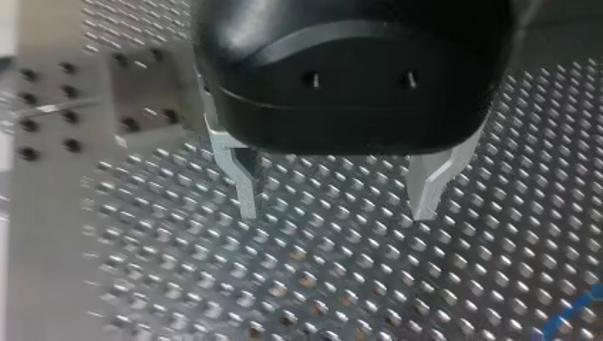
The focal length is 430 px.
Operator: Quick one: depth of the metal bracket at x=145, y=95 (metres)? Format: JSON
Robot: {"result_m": 0.351}
